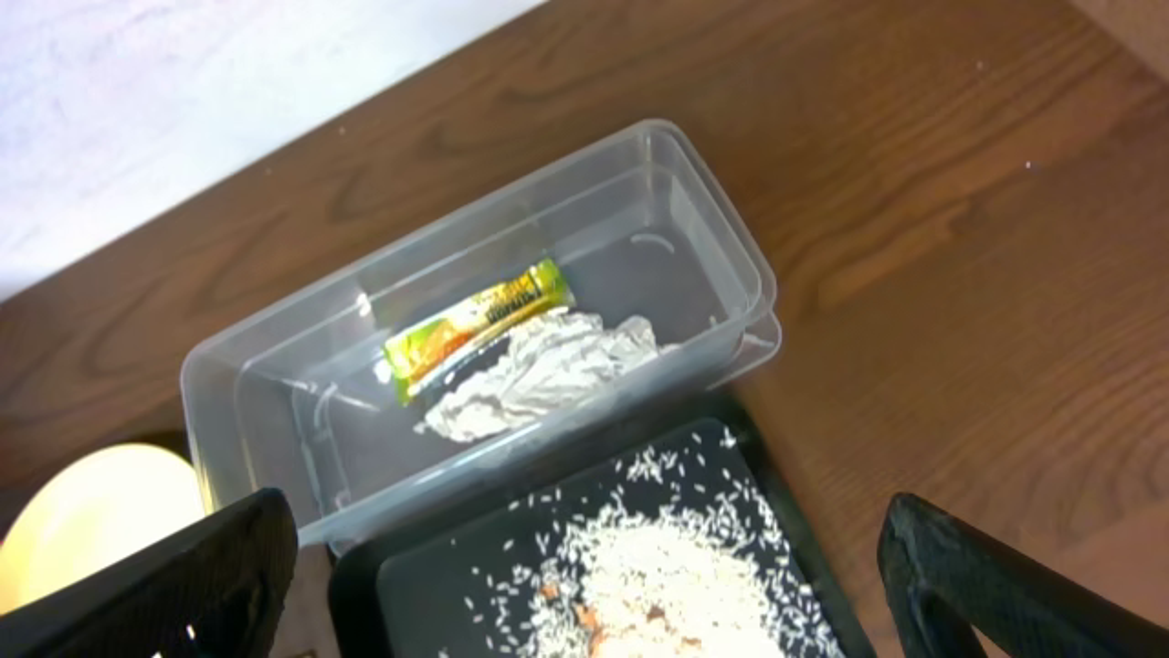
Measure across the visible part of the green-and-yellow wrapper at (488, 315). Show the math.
True span ≈ 13.2 cm
Edge pixels: (393, 373), (559, 274)
Span in pixels = √((559 - 393)² + (373 - 274)²) = 193 px
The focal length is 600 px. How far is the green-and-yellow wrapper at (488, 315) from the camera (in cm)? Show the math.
Depth = focal length · true span / span in pixels = 600 · 13.2 / 193 = 41.0 cm
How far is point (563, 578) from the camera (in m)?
0.36
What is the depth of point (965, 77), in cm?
41.8
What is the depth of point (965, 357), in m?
0.36
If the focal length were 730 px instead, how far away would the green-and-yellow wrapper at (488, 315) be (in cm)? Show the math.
Depth = focal length · true span / span in pixels = 730 · 13.2 / 193 = 49.9 cm
